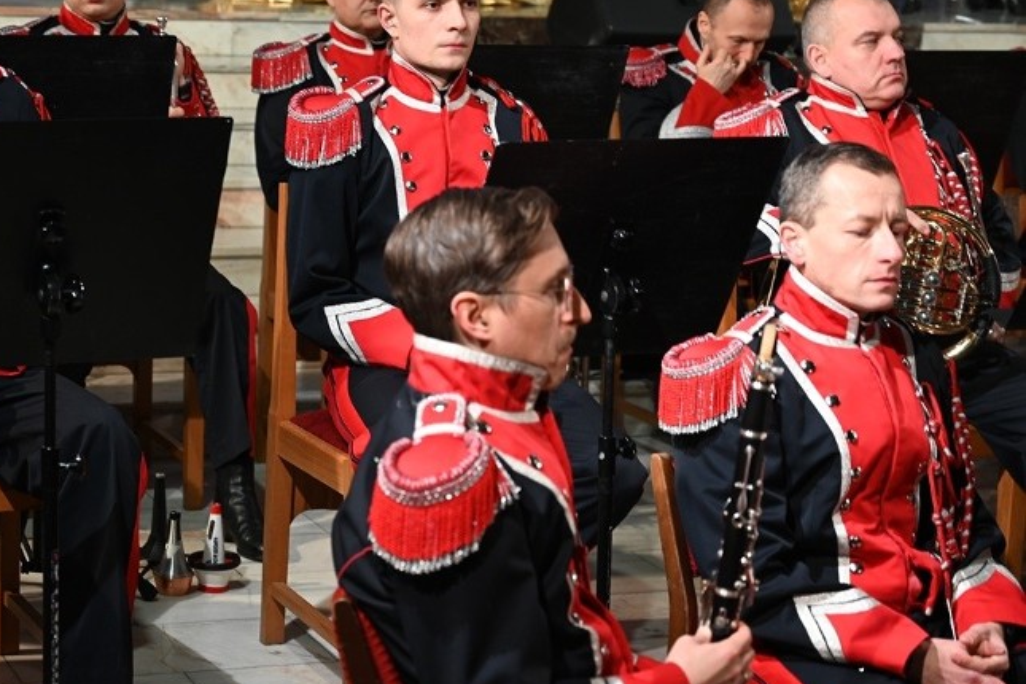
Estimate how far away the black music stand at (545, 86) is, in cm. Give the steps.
Endpoints: (470, 68), (623, 73)
True size ≈ 36.1 cm
Size in the image = √((623 - 470)² + (73 - 68)²) = 153 px
Focal length ≈ 4130 px
Distance from the camera = focal length × true size / size in the image = 4130 × 36.1 / 153 = 974.5 cm
